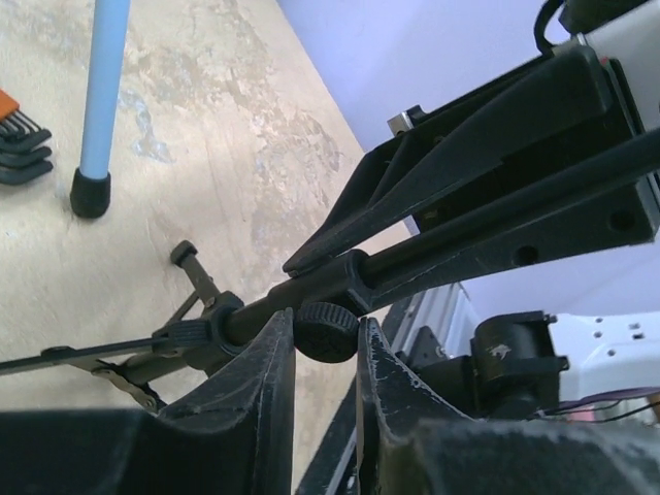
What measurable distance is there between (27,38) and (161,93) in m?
0.091

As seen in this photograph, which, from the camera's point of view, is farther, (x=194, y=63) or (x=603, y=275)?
(x=603, y=275)

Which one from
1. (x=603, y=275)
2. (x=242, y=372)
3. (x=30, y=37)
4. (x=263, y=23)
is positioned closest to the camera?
(x=242, y=372)

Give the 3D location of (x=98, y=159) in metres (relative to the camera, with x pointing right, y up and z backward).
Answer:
(-0.120, 0.046, -0.236)

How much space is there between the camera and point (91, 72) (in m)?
0.213

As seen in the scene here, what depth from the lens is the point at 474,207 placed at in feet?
0.546

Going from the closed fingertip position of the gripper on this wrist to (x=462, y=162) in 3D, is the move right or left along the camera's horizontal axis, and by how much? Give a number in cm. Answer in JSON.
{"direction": "right", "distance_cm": 4.5}

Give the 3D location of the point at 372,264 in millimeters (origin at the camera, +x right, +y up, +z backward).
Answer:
(15, -6, -151)

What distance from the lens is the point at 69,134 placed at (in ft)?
0.889

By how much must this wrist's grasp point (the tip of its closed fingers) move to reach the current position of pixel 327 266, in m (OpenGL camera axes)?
(-0.001, 0.019, -0.005)

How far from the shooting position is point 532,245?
0.157 meters

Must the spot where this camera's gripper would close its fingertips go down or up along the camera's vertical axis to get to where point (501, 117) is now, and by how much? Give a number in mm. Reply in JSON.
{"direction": "up", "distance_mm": 68}

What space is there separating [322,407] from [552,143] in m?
0.124

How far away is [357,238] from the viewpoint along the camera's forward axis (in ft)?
0.513

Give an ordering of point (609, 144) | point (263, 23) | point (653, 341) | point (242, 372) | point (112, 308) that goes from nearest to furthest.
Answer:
point (242, 372) < point (609, 144) < point (112, 308) < point (653, 341) < point (263, 23)

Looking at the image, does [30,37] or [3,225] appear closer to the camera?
[3,225]

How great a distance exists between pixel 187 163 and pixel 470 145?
0.249m

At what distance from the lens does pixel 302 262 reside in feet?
0.529

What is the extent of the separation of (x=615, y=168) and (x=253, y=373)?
3.88 inches

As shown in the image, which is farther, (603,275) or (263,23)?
(603,275)

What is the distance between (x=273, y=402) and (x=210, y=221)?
27.5 cm

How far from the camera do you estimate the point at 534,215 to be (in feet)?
0.394

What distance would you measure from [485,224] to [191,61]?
0.350 metres

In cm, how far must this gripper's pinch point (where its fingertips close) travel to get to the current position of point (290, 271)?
2.8

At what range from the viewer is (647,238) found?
145 mm

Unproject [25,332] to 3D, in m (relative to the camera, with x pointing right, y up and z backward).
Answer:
(-0.141, -0.039, -0.211)

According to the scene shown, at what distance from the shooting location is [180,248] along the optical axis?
29.8 centimetres
